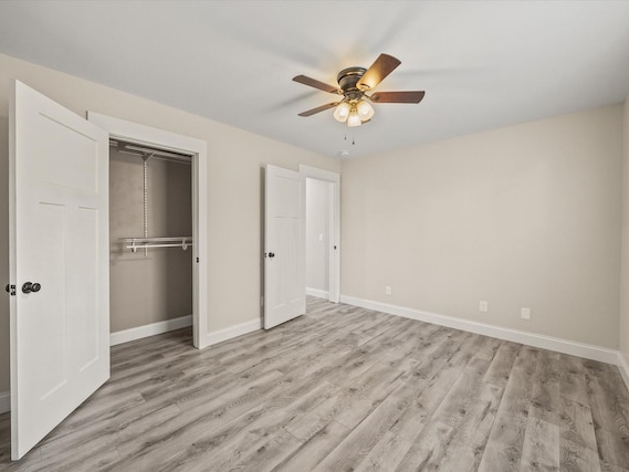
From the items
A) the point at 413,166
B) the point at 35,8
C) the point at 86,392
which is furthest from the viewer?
the point at 413,166

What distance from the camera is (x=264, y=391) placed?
2247mm

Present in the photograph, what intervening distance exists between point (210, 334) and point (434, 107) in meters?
3.33

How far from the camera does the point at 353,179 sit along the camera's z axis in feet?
15.8

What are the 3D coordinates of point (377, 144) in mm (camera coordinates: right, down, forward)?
(881, -1295, 4012)

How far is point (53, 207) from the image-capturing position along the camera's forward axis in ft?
5.82

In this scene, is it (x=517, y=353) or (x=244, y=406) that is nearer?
(x=244, y=406)

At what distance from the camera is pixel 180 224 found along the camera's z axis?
3.74 m

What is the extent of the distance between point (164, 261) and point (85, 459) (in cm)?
234

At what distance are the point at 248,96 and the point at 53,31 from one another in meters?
1.33

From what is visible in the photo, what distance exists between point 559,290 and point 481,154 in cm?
173

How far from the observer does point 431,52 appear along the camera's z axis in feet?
6.33

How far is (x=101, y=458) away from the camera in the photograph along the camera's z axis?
156 cm

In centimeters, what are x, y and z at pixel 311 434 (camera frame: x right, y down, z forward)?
(-2, 126, 179)

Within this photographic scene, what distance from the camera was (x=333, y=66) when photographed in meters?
2.09

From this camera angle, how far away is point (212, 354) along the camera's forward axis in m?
2.89

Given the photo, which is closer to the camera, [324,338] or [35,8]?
[35,8]

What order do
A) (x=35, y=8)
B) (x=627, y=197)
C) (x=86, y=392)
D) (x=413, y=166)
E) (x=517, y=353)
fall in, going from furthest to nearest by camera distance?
1. (x=413, y=166)
2. (x=517, y=353)
3. (x=627, y=197)
4. (x=86, y=392)
5. (x=35, y=8)

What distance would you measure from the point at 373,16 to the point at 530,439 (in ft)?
8.91

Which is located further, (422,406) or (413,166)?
(413,166)

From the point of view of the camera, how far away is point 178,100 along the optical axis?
104 inches

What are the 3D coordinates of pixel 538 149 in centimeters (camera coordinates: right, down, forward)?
(244, -94, 316)

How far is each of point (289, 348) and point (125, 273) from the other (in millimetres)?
2099
